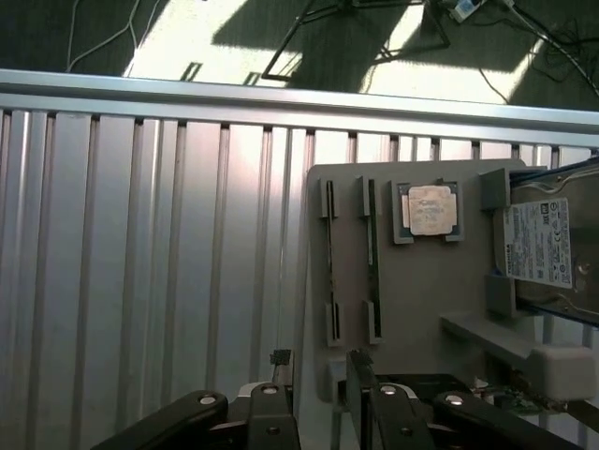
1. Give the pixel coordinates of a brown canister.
I can't spot any brown canister.
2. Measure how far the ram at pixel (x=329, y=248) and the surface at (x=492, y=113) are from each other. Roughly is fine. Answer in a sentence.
My estimate is 21 cm.
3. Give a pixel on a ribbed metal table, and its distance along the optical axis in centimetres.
(x=139, y=262), 34 cm
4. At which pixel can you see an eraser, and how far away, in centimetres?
This image doesn't seem to have an eraser in it.
